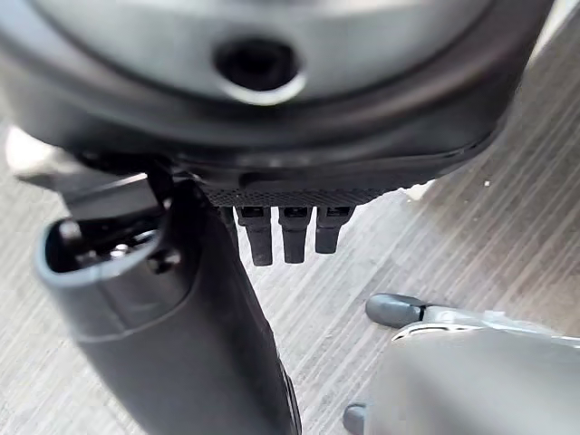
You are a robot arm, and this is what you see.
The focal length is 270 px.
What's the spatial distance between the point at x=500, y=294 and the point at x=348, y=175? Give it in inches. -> Roughly 26.1 inches.
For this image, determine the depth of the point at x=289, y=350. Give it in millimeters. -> Roughly 677 millimeters.
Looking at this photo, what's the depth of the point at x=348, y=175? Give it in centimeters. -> Roughly 6.7 centimeters.
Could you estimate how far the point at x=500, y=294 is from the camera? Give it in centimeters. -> Roughly 56.1 centimeters.
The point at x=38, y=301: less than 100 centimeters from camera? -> Yes.
